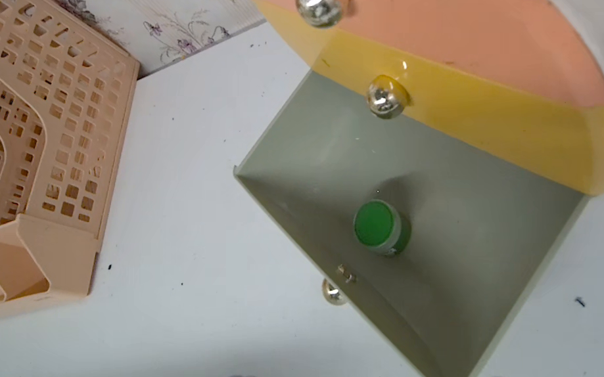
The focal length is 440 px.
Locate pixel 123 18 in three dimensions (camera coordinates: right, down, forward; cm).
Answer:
(-23.5, -21.5, 61.1)

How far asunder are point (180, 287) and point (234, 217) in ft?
0.279

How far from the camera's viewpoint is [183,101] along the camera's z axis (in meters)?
0.584

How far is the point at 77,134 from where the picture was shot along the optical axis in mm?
580

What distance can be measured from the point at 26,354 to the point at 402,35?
23.30 inches

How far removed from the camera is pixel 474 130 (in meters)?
0.224

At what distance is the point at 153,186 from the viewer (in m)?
0.559

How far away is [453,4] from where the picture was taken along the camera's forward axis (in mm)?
138

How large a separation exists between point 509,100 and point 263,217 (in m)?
0.302

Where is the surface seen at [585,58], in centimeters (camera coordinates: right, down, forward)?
(8.9, -3.8, 12.6)

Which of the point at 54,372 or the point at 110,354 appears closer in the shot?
the point at 110,354

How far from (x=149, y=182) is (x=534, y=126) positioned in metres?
0.478

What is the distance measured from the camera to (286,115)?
34.6cm

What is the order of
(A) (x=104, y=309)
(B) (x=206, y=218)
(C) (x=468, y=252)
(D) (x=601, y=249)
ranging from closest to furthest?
(D) (x=601, y=249) < (C) (x=468, y=252) < (B) (x=206, y=218) < (A) (x=104, y=309)

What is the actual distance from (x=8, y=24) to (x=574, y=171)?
1.939 feet

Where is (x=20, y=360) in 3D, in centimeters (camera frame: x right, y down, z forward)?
(-32.5, 18.5, 58.4)

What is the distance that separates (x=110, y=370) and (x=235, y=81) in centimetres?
31.6

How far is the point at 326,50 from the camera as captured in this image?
0.266 metres

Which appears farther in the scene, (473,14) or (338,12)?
(338,12)

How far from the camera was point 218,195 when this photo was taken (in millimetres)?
489

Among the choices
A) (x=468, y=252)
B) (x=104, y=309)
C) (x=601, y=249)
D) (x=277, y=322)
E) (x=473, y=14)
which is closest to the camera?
(x=473, y=14)

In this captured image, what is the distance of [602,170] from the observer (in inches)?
6.96

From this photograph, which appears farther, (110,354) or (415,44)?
(110,354)
